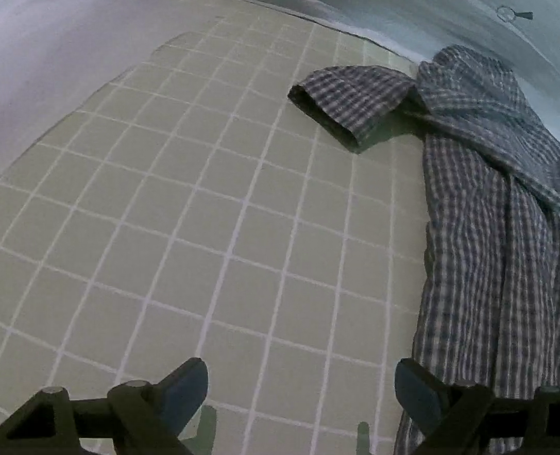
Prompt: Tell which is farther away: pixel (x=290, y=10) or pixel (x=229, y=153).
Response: Pixel (x=290, y=10)

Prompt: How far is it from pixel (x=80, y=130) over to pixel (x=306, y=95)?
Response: 0.224 meters

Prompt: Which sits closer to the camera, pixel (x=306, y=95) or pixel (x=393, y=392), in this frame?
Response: Pixel (x=393, y=392)

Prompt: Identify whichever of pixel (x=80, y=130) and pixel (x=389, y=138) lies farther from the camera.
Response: Pixel (x=389, y=138)

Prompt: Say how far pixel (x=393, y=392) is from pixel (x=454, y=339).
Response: 0.060 meters

